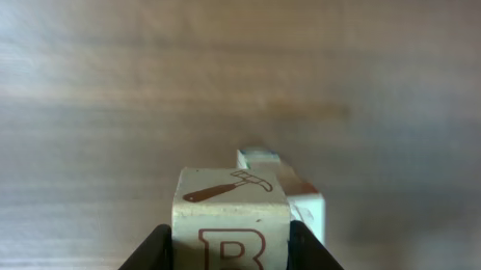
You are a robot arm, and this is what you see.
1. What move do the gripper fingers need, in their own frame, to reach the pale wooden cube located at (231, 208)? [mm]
1mm to the right, 14mm up, 3mm back
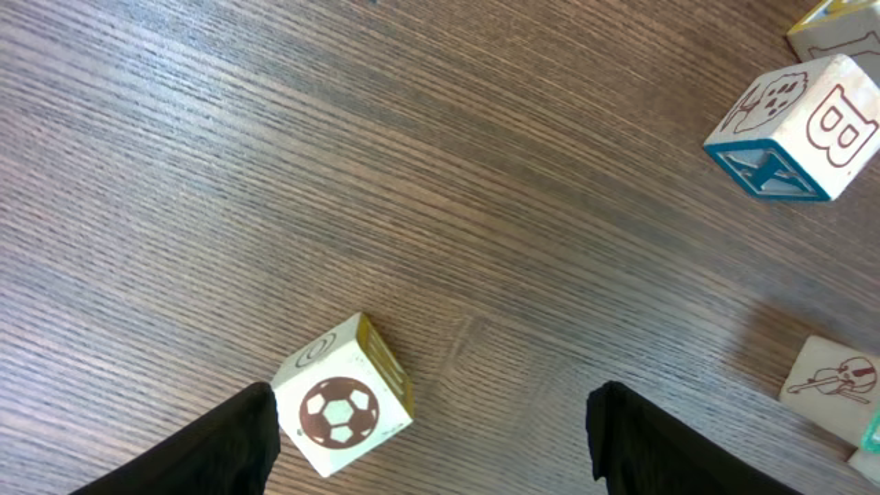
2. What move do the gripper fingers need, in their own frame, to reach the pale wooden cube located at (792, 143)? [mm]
101mm to the right, 44mm up, 56mm forward
